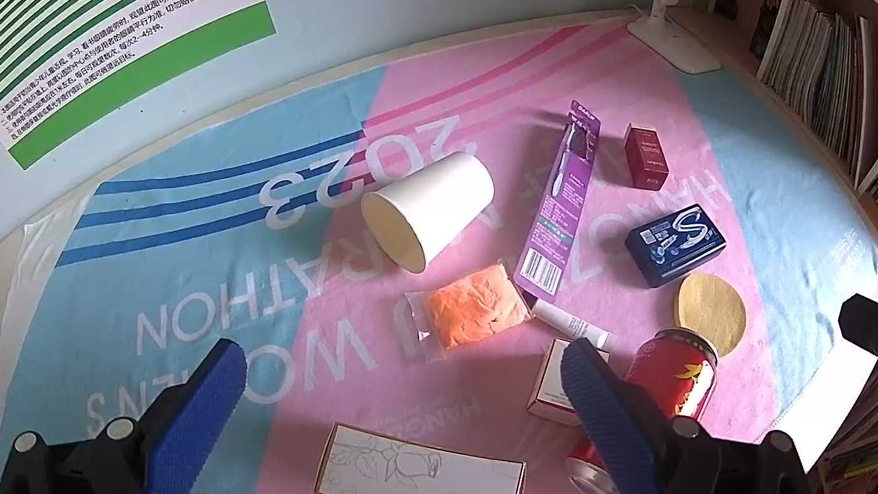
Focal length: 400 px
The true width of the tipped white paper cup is 5.8 centimetres.
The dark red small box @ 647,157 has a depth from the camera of 31.3 centimetres.
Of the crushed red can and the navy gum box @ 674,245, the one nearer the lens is the crushed red can.
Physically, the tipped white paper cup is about 10.3 centimetres in length.
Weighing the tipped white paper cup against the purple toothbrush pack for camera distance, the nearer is the tipped white paper cup.
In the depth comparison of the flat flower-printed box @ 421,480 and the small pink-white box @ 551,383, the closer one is the flat flower-printed box.
